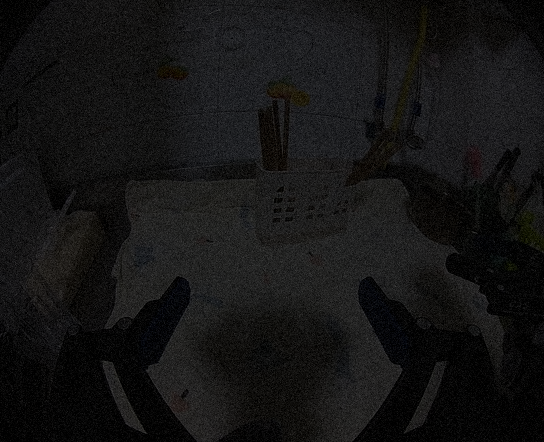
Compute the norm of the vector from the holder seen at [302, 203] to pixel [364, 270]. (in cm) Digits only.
16.0
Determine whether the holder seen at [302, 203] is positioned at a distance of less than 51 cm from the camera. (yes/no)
yes
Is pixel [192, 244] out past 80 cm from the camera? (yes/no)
no
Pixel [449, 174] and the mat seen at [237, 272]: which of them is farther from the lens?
pixel [449, 174]
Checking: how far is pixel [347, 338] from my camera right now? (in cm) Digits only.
22.7
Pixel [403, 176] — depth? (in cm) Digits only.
56.8
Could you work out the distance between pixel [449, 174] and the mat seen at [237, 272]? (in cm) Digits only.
67.3
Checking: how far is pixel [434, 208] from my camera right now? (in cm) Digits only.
38.0
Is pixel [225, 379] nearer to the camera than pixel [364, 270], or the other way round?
pixel [225, 379]
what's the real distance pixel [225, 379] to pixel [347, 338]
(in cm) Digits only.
15.8
